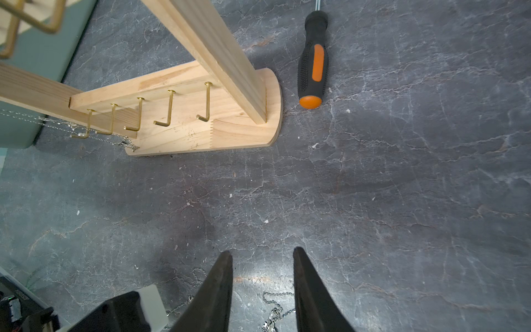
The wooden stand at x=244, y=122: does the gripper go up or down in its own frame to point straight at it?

Move the gripper up.

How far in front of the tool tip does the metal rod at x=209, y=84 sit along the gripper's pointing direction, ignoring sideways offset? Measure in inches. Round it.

4 inches in the pointing direction.

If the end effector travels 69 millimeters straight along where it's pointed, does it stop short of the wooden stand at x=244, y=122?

yes

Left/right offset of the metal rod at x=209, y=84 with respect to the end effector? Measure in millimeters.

Approximately 46 millimeters to the left.

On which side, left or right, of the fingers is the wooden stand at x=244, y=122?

That's left.

